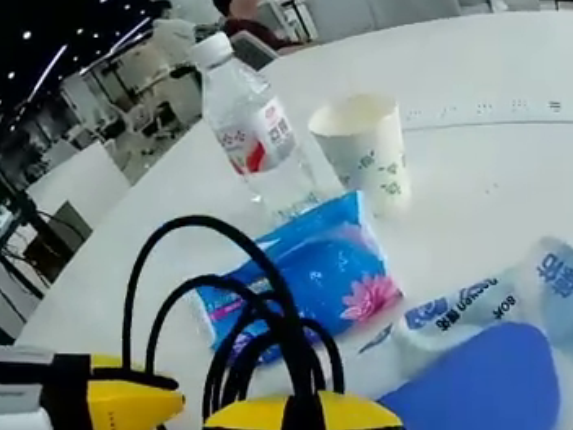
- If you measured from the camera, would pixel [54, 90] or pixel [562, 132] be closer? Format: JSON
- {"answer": "pixel [562, 132]"}
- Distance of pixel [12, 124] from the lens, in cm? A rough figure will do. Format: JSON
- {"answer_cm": 407}
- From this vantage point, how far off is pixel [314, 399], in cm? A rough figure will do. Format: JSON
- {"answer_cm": 10}
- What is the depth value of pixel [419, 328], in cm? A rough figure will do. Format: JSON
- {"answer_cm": 19}
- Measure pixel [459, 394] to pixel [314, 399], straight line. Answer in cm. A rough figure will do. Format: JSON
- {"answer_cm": 9}
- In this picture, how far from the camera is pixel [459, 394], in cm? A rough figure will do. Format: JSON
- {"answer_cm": 14}
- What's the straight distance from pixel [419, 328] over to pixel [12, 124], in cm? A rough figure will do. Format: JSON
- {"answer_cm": 613}
